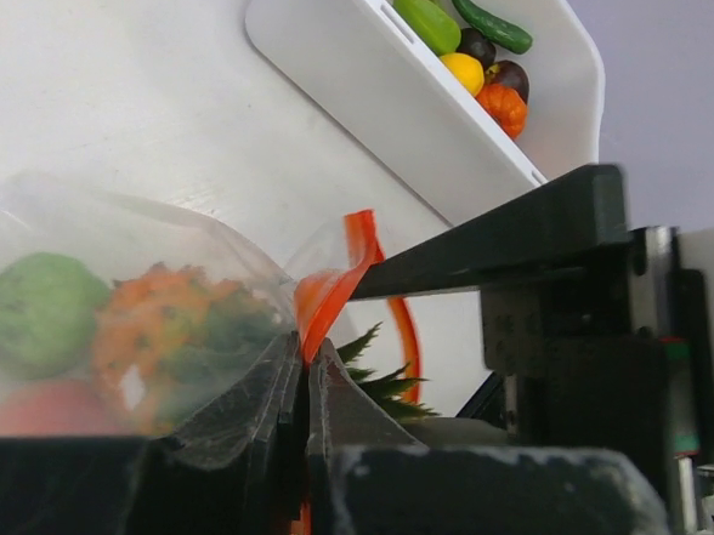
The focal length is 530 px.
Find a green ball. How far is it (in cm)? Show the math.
Pixel: (47, 295)
Opposite edges: (16, 373), (62, 254)
Apparent span = sqrt((62 - 16)^2 + (373 - 254)^2) = 128 px
True span ≈ 8.1 cm
Distance from the camera = focal length * true span / apparent span = 530 * 8.1 / 128 = 33.5 cm
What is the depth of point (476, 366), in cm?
61.9
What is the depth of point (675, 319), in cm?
13.6
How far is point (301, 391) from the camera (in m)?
0.107
